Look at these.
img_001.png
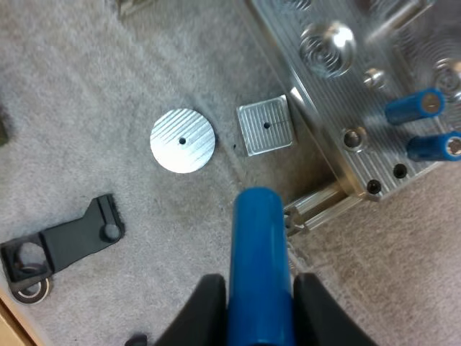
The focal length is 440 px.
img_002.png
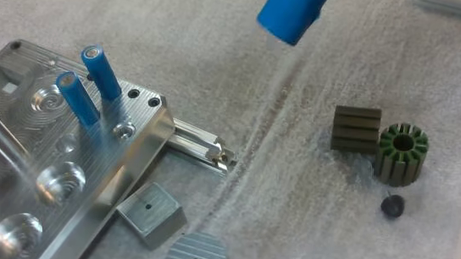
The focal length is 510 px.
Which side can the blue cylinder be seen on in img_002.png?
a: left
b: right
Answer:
a
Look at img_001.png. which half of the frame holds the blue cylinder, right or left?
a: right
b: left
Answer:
a
